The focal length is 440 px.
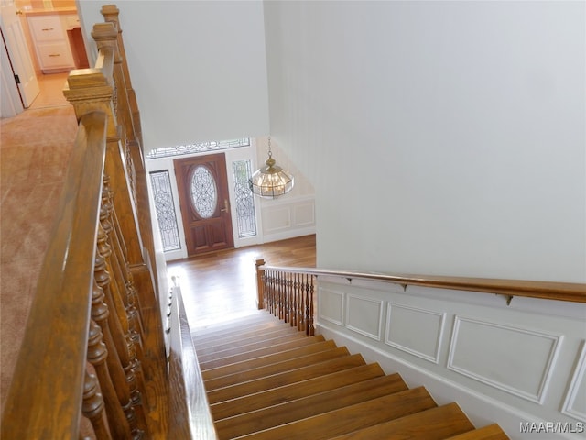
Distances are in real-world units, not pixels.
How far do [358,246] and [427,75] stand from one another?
5.34 feet

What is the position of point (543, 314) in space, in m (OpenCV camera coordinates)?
(1.15, 0.44, 2.01)

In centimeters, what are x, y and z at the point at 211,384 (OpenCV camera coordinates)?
(-68, 137, 365)

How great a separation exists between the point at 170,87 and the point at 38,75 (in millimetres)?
1619

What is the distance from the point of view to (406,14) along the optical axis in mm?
2408

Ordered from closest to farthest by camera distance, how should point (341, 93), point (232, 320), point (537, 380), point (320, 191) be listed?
point (537, 380) → point (341, 93) → point (320, 191) → point (232, 320)

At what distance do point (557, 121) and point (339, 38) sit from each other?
1.95 m

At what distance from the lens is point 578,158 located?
64.8 inches

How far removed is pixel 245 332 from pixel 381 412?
3.26 metres

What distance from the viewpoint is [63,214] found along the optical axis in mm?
971

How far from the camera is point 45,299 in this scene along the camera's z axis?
2.48 feet

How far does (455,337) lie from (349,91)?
1857mm

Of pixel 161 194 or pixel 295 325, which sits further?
pixel 161 194

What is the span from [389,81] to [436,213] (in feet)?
2.85

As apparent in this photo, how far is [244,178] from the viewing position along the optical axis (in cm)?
864

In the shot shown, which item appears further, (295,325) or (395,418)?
(295,325)

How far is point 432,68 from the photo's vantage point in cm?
228

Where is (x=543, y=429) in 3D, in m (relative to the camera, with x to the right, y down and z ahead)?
(1.19, 1.00, 2.08)

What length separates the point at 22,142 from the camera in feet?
9.29

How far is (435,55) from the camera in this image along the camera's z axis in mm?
2244

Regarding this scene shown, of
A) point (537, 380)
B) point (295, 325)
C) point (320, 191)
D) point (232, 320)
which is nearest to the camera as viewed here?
point (537, 380)

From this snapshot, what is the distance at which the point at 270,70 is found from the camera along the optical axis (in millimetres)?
4906
